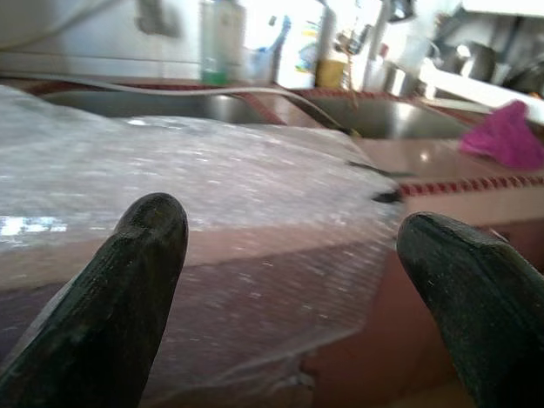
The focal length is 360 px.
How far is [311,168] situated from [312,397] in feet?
1.90

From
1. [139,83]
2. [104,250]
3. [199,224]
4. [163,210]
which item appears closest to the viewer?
[104,250]

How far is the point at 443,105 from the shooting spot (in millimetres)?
897

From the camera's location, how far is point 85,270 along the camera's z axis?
0.218ft

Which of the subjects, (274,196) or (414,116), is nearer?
(274,196)

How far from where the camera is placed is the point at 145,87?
2.379 feet

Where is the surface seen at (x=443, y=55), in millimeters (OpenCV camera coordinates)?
(432, -375, 874)

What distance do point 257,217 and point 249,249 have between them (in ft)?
0.12

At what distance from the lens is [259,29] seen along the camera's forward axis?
0.82m

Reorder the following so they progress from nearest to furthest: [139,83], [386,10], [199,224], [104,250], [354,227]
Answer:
[104,250]
[199,224]
[354,227]
[139,83]
[386,10]

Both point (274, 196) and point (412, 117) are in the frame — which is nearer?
point (274, 196)

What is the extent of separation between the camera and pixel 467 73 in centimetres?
83.8

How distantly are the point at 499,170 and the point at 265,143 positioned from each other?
37.4 centimetres

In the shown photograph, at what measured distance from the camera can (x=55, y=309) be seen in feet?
0.19

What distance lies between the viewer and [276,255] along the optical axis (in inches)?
15.01

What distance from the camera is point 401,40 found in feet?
3.06

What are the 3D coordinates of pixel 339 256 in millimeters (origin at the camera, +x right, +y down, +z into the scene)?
(79, 61, 412)

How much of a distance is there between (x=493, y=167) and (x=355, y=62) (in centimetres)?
47.5

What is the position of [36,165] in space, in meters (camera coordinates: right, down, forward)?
(-0.221, -0.036, 0.330)

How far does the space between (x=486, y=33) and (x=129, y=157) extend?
1126 mm

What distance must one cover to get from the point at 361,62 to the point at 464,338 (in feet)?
2.99

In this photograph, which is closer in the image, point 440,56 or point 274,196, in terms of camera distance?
point 274,196

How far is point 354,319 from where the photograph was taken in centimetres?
50.3
